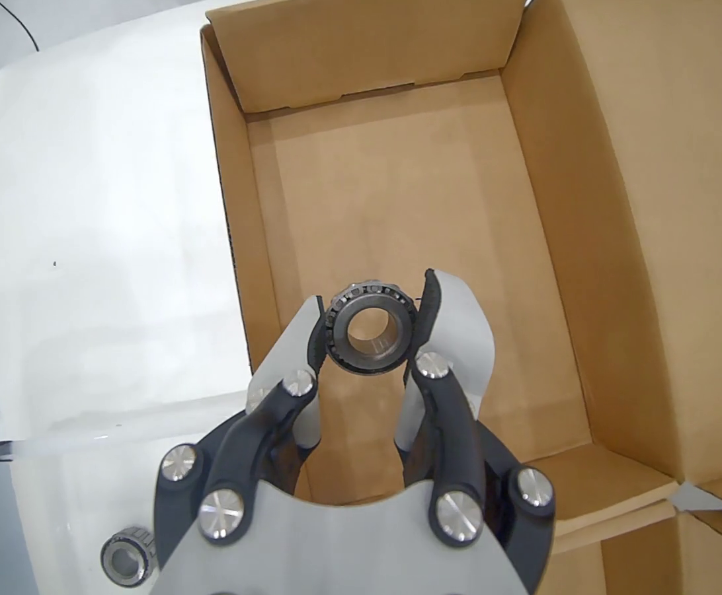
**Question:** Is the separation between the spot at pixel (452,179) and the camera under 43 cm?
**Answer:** Yes.

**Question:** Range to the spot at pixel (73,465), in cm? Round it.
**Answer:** Around 22 cm.

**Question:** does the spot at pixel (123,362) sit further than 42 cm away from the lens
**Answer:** No.

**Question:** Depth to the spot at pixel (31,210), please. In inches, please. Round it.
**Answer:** Around 9 in.

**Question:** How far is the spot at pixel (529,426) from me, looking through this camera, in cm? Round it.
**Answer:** Around 21 cm.

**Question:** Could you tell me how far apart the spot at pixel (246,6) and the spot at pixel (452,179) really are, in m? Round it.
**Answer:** Around 0.16 m.

